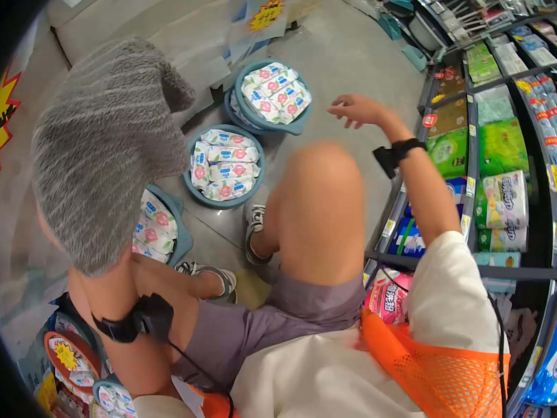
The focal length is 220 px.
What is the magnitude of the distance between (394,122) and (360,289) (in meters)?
0.337

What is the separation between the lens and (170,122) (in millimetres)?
168

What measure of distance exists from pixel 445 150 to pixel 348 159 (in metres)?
0.944

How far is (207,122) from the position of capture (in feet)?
2.361

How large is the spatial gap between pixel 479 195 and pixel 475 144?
32.9cm

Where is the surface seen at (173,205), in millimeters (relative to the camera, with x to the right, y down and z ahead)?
(-274, -9, 508)

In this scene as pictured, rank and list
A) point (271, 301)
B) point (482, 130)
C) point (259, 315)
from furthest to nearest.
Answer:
point (482, 130) > point (271, 301) > point (259, 315)

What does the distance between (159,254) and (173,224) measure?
86 mm

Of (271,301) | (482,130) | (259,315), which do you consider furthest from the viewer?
(482,130)

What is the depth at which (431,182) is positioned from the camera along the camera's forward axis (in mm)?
293

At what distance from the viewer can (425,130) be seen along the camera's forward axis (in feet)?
3.406

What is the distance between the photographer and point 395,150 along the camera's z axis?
351 millimetres

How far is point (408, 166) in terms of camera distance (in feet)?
1.062

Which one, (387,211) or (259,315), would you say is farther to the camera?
(387,211)

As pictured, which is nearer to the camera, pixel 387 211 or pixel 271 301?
pixel 271 301

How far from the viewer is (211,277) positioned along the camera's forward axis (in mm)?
560

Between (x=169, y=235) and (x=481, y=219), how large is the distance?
0.994 metres

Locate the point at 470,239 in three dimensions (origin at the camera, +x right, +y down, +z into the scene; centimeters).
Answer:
(65.3, 10.9, 50.9)

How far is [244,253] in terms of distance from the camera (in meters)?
0.721

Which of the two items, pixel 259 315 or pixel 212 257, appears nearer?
pixel 259 315

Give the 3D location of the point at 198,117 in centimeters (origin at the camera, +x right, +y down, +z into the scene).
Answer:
(-30.4, -33.6, 70.4)

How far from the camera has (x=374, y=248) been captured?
866 millimetres

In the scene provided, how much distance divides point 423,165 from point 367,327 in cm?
33.1
